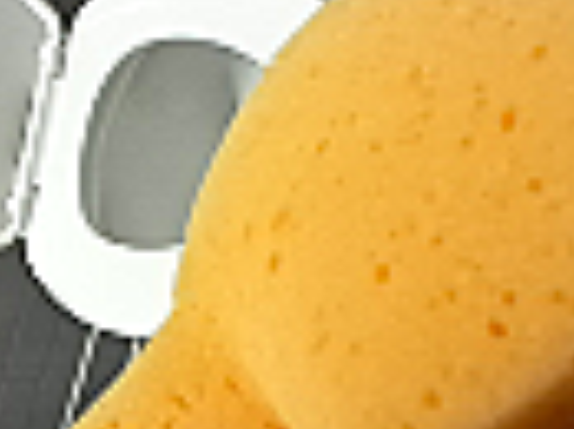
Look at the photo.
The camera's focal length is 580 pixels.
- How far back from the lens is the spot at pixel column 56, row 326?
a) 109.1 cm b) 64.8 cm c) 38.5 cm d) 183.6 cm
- a
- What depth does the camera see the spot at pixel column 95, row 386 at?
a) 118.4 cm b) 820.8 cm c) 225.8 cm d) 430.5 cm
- a
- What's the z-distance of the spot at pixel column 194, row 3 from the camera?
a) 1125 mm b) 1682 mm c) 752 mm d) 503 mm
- d
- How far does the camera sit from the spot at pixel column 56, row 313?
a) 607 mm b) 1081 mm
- b
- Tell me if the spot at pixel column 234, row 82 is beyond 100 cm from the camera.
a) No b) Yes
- a
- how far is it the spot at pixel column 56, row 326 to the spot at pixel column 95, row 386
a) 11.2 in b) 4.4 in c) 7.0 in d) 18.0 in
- c
